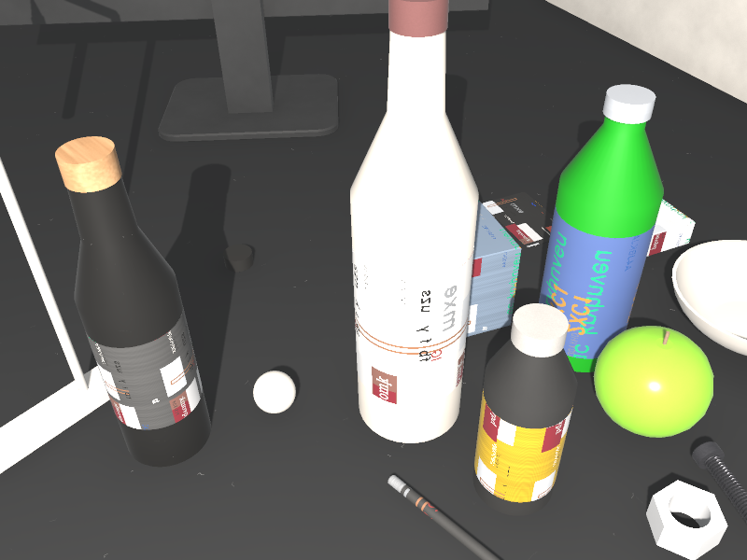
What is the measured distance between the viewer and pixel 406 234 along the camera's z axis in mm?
402

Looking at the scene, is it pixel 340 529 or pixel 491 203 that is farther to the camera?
pixel 491 203

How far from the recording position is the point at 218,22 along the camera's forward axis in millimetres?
837

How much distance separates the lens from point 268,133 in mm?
869

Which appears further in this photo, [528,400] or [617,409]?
[617,409]

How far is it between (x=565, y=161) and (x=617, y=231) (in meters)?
0.361

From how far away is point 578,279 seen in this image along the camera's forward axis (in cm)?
51.5

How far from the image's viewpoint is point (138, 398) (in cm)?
45.8

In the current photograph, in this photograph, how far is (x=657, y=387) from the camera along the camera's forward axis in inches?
18.58

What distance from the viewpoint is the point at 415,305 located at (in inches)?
17.07

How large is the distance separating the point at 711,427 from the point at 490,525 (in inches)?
7.33

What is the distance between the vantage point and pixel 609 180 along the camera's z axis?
0.470 metres

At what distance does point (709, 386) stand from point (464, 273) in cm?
19.0

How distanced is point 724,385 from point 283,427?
336mm

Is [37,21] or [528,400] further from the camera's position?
[37,21]

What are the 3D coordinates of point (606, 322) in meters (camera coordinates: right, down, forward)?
(0.172, 0.031, 0.534)

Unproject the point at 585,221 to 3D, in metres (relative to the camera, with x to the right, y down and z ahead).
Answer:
(0.143, -0.039, 0.486)

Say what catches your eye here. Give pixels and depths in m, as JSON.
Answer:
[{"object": "bottle", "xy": [133, 313], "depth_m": 0.417}, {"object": "ball", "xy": [274, 392], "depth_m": 0.519}]
